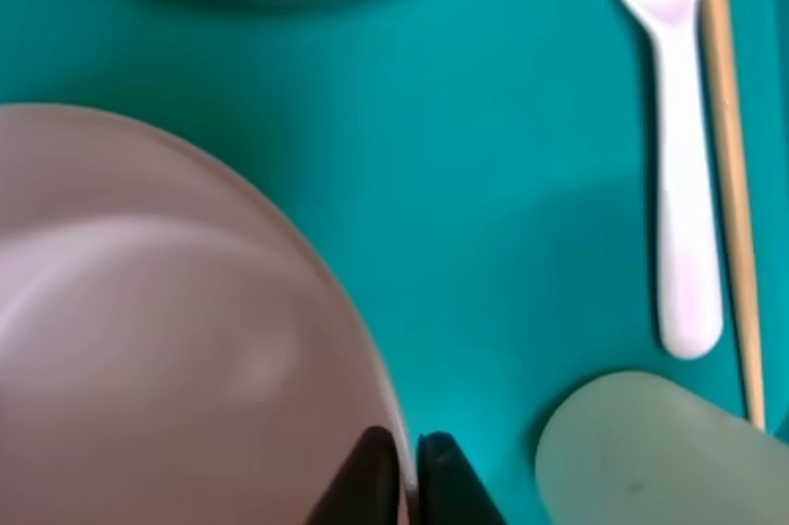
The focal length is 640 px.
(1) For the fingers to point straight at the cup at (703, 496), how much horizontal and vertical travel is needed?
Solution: Shift it 6.8 cm right and 4.5 cm down.
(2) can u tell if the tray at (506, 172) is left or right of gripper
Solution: Going by the photo, right.
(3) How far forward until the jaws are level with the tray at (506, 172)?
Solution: 10.3 cm along the approach axis.
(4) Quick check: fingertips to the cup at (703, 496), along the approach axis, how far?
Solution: Around 3.3 cm to go.
